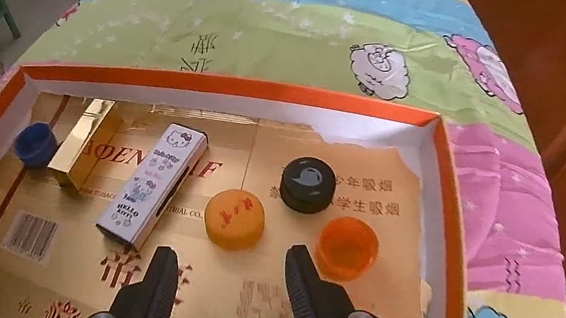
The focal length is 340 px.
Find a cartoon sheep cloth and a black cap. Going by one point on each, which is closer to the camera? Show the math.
Cartoon sheep cloth: pixel (378, 65), depth ≈ 24.9 cm
Black cap: pixel (307, 178), depth ≈ 17.5 cm
Depths: 17.5 < 24.9
Closer to the camera: black cap
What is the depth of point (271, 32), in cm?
27.7
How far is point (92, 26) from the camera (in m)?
0.311
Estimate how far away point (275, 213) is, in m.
0.177
